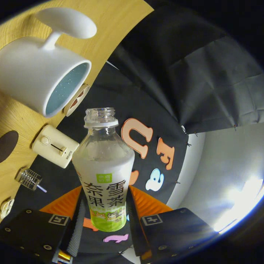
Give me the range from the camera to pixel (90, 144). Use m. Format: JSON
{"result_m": 0.091}

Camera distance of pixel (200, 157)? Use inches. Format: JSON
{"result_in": 106.5}

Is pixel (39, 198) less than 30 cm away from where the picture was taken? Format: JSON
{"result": false}

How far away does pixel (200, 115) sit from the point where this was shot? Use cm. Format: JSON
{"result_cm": 128.2}

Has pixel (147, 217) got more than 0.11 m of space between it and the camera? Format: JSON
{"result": false}

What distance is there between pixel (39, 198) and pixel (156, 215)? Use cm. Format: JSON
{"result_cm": 70.3}

